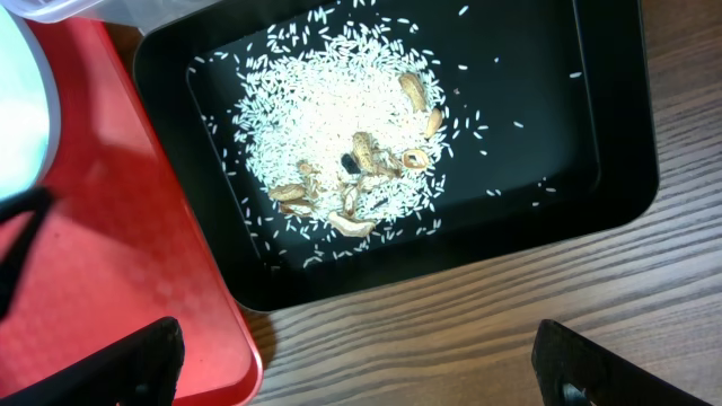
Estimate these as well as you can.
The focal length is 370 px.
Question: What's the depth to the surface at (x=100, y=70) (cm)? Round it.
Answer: Depth: 25 cm.

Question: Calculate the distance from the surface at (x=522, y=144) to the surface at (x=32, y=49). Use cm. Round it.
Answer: It comes to 32 cm.

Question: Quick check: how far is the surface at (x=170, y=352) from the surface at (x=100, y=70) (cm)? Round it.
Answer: I'd say 25 cm.

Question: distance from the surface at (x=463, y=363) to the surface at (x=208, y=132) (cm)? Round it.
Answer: Close to 26 cm.

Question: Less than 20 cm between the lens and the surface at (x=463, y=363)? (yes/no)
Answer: no

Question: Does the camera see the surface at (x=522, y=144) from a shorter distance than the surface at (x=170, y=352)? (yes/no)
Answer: no

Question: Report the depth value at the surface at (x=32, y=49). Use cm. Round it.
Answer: Somewhere near 23 cm.

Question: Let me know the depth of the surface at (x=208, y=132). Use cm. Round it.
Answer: That's 26 cm.

